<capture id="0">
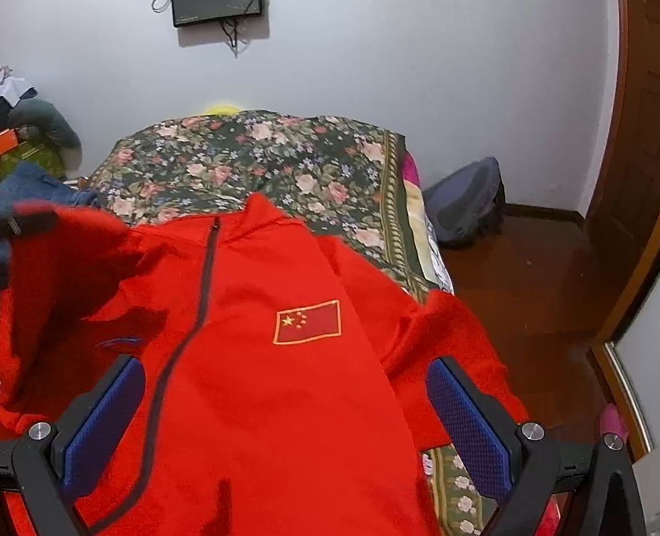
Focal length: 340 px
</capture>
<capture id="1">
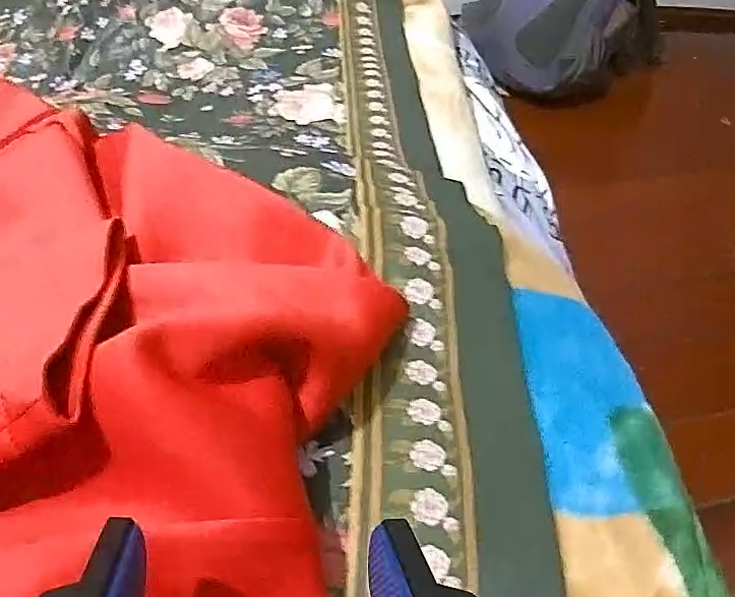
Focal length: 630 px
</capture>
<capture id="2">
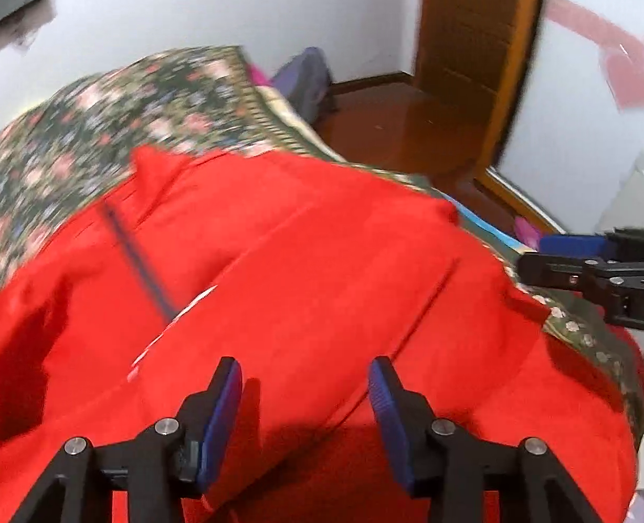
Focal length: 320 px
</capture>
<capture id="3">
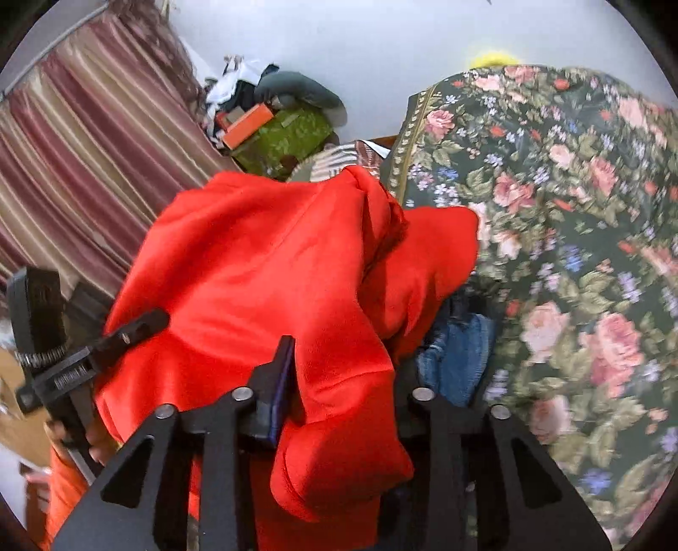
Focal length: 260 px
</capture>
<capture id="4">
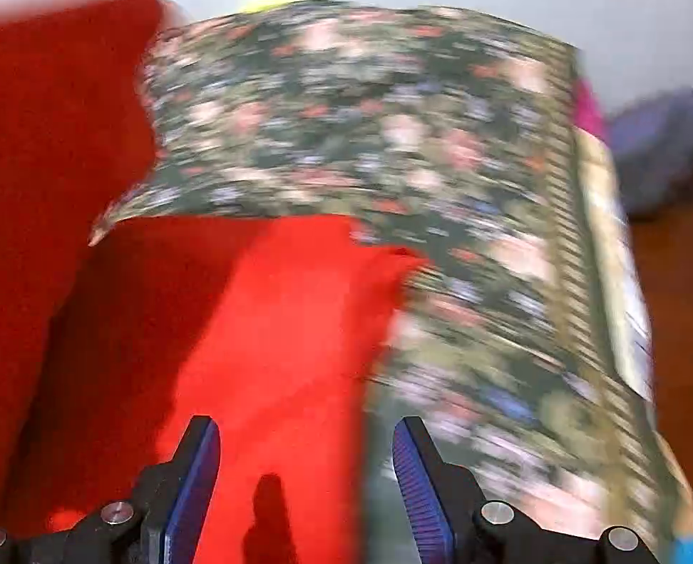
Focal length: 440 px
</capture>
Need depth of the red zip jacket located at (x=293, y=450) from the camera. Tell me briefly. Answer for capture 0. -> It's 181 mm away.
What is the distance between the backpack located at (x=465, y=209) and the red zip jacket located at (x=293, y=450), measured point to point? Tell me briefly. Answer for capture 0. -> Somewhere around 1390 mm.
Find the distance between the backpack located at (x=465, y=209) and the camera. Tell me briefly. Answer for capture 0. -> About 1371 mm.
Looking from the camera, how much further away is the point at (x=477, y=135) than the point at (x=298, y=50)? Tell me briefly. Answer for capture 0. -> Looks like 262 mm.
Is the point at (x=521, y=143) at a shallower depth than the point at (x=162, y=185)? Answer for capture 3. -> yep
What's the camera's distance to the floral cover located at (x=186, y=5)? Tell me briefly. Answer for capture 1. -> About 564 mm from the camera.
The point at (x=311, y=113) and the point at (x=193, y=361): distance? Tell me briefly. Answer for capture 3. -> Best guess: 1505 mm.
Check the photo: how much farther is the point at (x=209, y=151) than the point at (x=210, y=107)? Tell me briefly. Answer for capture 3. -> Estimated 287 mm.
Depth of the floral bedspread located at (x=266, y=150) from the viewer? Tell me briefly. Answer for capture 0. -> The depth is 705 mm.
